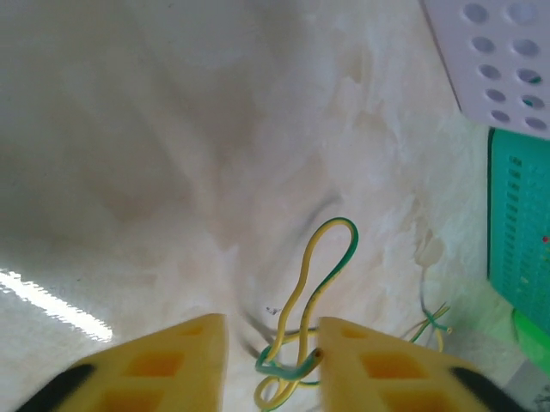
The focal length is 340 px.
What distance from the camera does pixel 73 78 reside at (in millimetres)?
81

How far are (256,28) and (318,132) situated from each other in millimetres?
45

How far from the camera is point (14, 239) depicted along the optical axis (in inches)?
3.41

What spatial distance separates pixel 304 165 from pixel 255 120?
0.030 meters

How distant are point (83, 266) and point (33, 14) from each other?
65 mm

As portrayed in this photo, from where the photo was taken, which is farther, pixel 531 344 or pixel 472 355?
pixel 531 344

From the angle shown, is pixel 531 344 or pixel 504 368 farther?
pixel 504 368

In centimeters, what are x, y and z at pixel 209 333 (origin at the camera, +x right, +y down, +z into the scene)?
(-1.4, 2.9, 7.8)

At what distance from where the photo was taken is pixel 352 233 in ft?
0.530

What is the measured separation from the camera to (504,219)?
0.781ft

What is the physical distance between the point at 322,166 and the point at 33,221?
0.100 metres

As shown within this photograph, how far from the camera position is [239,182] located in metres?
0.119

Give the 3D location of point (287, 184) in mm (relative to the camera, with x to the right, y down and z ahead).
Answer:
(7, -9, 132)

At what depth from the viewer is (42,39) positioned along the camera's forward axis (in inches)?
2.95

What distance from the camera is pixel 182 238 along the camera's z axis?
11.5cm

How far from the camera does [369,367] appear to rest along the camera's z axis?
0.072 metres

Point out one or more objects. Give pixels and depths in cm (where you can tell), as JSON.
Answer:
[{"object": "tangled cables", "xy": [332, 278]}, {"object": "lavender basket", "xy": [507, 60], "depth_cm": 12.7}]

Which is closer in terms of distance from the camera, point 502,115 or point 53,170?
point 53,170
